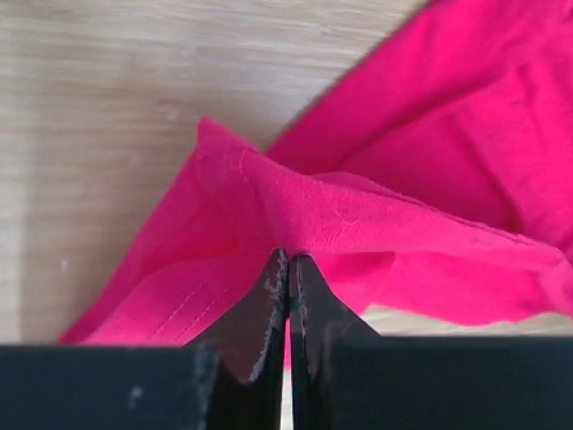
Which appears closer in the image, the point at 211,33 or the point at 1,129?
the point at 1,129

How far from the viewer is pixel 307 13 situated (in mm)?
277

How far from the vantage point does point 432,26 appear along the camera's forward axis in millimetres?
295

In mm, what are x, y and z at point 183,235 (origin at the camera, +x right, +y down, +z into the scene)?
(-53, 11, 267)

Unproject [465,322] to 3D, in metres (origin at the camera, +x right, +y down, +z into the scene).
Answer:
(0.139, 0.083, 0.392)

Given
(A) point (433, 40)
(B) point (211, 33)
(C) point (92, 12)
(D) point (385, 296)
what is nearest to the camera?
(C) point (92, 12)

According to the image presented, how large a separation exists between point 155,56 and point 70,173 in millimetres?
72

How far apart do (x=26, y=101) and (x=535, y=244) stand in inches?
13.22

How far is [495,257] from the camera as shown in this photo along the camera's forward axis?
362 mm

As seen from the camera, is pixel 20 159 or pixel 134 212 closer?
pixel 20 159

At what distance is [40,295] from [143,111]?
0.365 ft

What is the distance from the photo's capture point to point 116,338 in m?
0.27

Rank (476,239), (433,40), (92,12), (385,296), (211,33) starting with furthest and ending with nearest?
(385,296), (476,239), (433,40), (211,33), (92,12)

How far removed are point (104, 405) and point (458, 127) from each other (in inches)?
13.11

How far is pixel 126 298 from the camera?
26.8cm

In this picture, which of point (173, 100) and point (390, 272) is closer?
point (173, 100)

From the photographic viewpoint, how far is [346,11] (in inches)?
11.21

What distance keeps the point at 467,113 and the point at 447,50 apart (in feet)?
0.17

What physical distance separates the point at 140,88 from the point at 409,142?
0.17 meters

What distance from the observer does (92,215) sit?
269 mm

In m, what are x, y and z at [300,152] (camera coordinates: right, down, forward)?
(0.009, -0.037, 0.299)

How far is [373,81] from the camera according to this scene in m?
0.30

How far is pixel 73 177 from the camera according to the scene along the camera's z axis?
259mm
